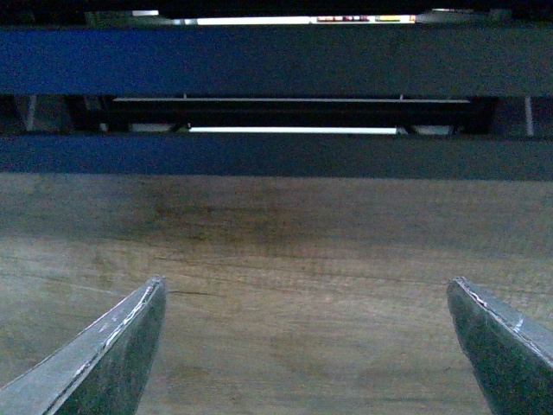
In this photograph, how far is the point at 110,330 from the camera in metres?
0.074

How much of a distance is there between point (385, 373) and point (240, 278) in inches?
6.04

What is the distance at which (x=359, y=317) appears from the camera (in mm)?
269

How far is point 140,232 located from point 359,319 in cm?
18.0

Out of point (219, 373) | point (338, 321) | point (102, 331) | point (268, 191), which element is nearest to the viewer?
point (102, 331)

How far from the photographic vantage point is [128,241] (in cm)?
25.6

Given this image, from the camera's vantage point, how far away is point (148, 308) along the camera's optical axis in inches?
3.39

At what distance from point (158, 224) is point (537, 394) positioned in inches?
8.95

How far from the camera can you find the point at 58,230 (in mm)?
257

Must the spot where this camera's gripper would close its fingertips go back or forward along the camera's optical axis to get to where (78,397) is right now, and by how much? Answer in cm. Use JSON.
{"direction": "back", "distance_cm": 3.7}

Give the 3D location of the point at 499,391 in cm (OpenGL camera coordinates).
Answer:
(5.2, -4.2, -8.0)

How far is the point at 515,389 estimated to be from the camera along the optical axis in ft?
0.248

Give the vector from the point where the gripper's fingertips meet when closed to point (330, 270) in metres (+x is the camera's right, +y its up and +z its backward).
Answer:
(0.032, -0.020, -0.151)

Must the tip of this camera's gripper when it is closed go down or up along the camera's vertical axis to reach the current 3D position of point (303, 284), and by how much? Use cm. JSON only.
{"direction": "down", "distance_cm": 3.2}

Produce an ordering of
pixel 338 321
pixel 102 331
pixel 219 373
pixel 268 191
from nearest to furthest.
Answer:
pixel 102 331 < pixel 268 191 < pixel 338 321 < pixel 219 373

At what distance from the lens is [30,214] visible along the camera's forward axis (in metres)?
0.254

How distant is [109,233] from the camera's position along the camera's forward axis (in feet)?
0.836

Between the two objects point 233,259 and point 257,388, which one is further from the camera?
point 257,388

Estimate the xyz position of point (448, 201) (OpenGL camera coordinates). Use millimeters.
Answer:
(112, 6, -223)

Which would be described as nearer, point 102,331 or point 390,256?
point 102,331

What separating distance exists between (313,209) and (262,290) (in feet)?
0.257

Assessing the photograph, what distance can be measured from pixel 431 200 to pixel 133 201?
0.665 ft

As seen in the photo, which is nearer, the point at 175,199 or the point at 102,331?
the point at 102,331

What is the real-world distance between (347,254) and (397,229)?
0.126 feet

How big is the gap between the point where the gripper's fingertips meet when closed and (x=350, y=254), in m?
0.151

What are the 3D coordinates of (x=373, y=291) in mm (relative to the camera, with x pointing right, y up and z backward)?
(73, -60, -256)

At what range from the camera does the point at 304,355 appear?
11.53 inches
